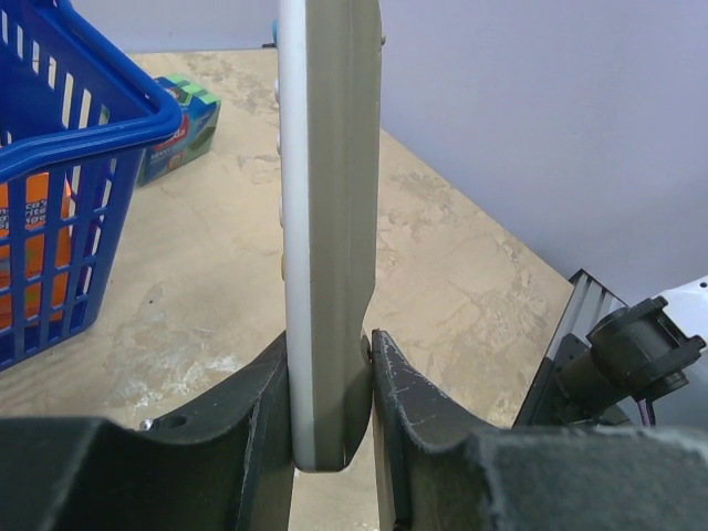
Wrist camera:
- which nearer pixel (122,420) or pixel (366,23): pixel (366,23)
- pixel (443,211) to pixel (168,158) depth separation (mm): 224
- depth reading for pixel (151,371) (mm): 335
